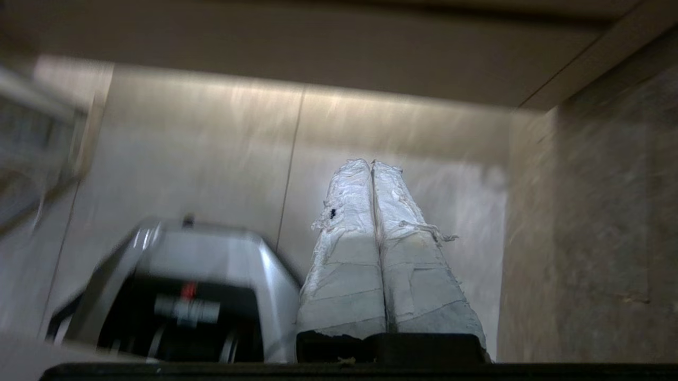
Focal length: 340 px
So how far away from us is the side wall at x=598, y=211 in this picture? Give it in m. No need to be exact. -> Estimated at 0.51 m.
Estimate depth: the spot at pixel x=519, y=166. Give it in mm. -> 800 mm.
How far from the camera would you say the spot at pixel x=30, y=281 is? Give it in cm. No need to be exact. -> Looks like 88 cm.
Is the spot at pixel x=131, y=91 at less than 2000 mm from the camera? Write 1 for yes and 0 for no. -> 1
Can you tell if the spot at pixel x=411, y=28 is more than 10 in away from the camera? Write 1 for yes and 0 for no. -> 1
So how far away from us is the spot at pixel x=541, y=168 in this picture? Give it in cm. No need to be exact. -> 69 cm or so.
